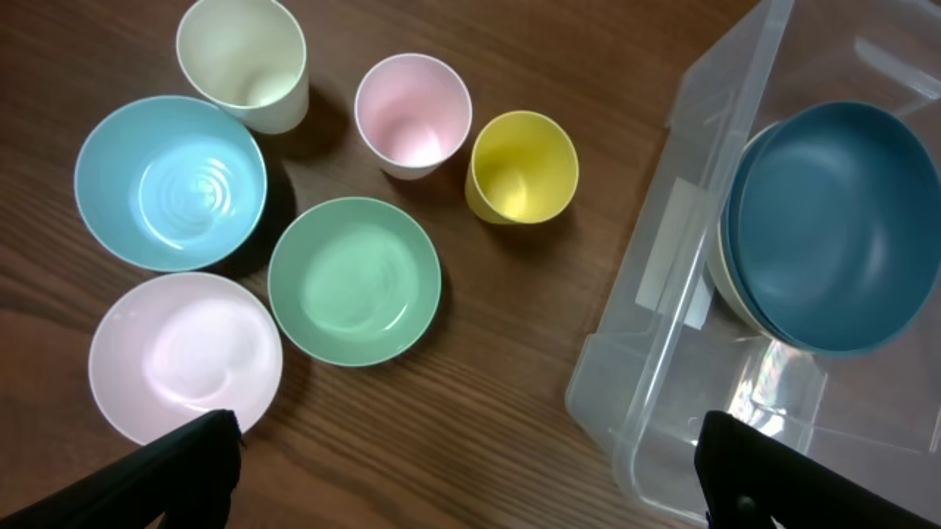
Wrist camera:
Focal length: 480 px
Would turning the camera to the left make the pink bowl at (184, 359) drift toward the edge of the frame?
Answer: no
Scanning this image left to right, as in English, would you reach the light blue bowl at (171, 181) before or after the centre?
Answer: before
